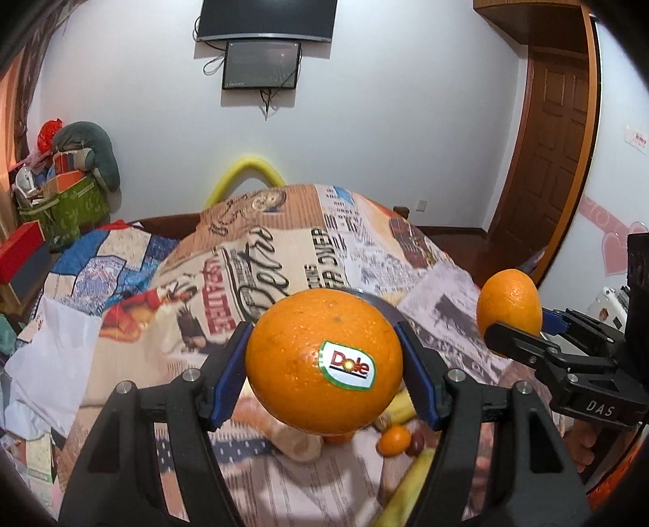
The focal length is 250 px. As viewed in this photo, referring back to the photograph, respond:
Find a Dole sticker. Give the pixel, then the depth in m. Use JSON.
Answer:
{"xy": [348, 366], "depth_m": 0.078}

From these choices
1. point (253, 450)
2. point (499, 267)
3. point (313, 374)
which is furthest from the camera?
point (499, 267)

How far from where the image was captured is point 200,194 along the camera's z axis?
1.356 m

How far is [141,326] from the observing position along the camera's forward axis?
285mm

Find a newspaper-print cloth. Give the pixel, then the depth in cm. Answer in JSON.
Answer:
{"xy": [283, 251], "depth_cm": 49.8}

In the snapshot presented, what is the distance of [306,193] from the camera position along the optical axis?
0.668 meters

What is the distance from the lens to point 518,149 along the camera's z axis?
59.64 inches

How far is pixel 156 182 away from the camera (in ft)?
3.983

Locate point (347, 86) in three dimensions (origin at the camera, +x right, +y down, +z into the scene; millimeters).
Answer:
(125, -1022, 1194)

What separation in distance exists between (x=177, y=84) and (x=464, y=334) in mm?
1623

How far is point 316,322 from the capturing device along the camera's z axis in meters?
0.089

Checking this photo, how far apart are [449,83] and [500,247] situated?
4.878 ft

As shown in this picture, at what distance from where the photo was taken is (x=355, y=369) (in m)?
0.078

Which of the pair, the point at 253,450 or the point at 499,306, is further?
the point at 253,450

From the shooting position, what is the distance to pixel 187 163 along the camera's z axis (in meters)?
1.220

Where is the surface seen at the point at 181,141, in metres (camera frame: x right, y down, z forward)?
(-0.825, -0.689, 1.135)

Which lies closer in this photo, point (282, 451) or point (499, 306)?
point (499, 306)

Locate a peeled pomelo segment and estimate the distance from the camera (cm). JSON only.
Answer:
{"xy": [298, 444], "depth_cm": 18.7}

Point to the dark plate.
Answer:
(375, 302)

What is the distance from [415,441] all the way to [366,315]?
0.651ft

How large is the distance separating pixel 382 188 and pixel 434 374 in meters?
1.716
